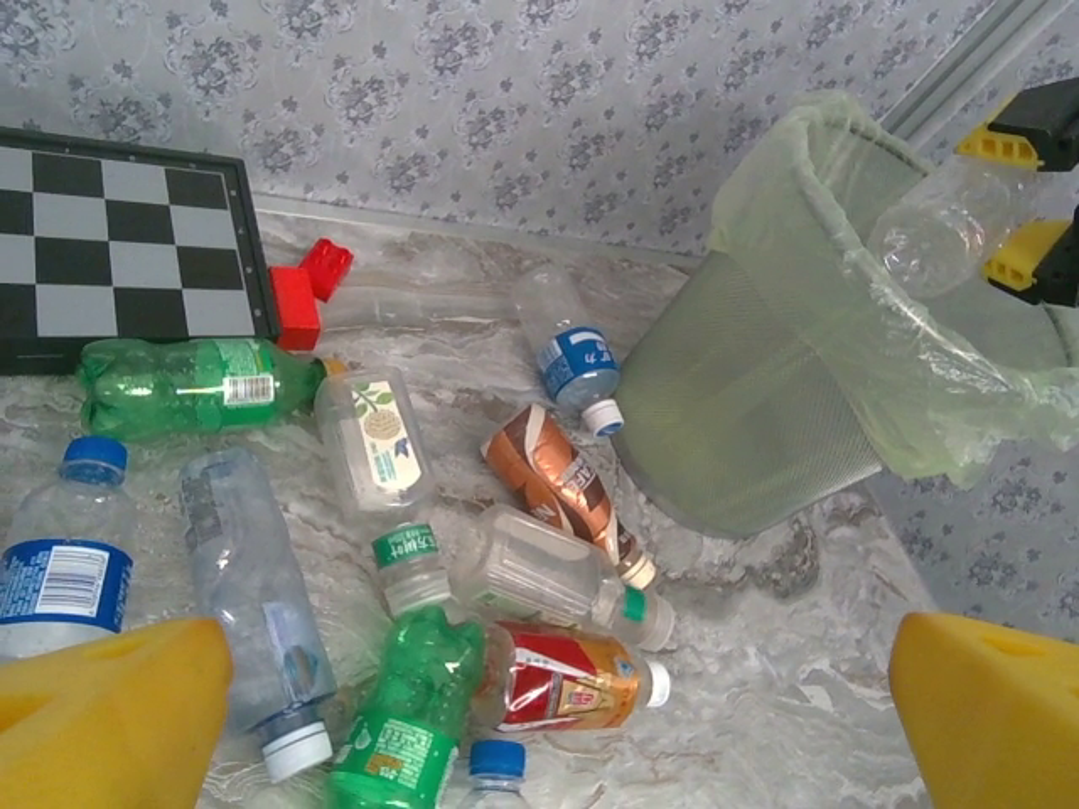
<question>Tell me the width of the green bottle located at (196, 386) in the real world. No need to be exact. Spell it out.</question>
<answer>fifty-eight millimetres</answer>
<question>Width of the white cap located at (300, 749) please. No need to be exact. Spell it out.</question>
<answer>twenty millimetres</answer>
<question>Identify the one closer to the camera: the white cap located at (300, 749) or the green bottle located at (196, 386).</question>
<answer>the white cap</answer>
